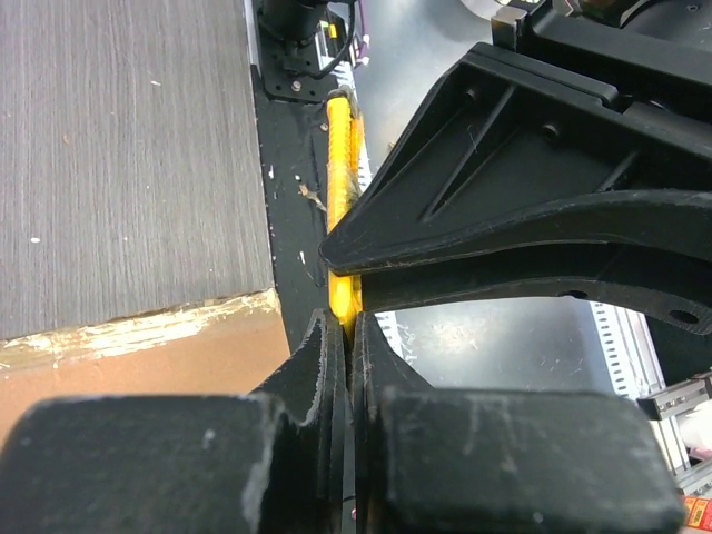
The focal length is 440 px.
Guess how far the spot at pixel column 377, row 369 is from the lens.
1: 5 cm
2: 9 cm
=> 2
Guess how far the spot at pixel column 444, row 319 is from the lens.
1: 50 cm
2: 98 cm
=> 1
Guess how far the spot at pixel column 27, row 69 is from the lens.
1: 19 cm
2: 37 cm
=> 2
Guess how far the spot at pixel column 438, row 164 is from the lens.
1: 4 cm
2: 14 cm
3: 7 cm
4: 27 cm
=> 2
